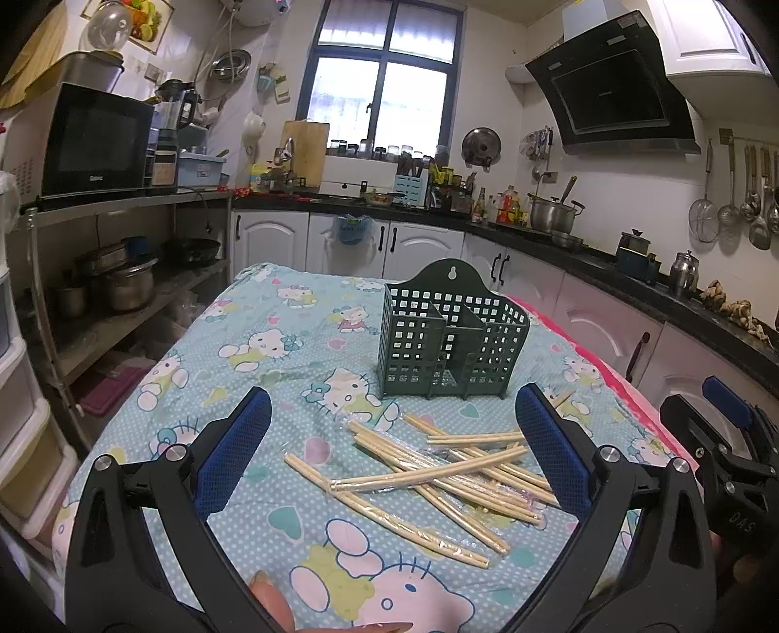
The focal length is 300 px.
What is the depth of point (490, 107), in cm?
178.8
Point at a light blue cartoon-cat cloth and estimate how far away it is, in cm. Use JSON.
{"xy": [296, 335], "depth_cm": 46.9}
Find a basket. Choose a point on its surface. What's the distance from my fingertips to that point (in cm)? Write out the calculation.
Where the fingertips would meet: pixel (388, 388), depth ≈ 13.1 cm
Basket: pixel (442, 335), depth ≈ 33.4 cm
Ahead = object depth − fingertip depth = 33.4 − 13.1 = 20.3 cm
Right of the fingertips ≈ 6.0 cm
Down from the fingertips ≈ -0.7 cm
Distance = √(ahead² + right² + down²) = √(20.3² + 6.0² + (-0.7)²) = 21.2 cm
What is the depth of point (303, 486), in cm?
21.2
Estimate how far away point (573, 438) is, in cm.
7.2
